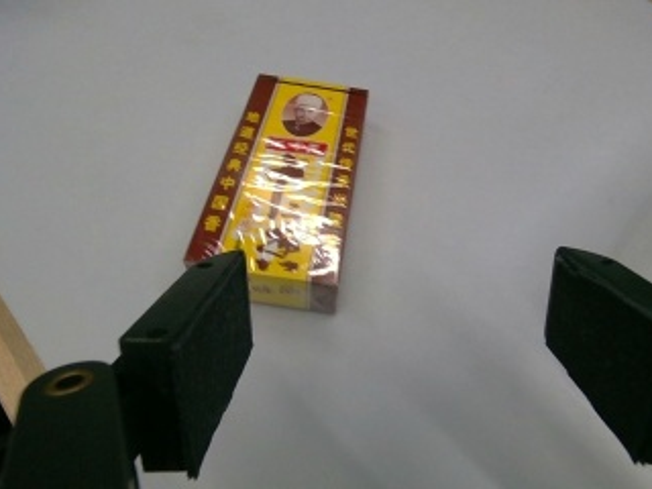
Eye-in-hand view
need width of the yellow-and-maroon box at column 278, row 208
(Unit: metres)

0.057 metres

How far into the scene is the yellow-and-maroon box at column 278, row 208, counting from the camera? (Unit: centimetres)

18.2 centimetres

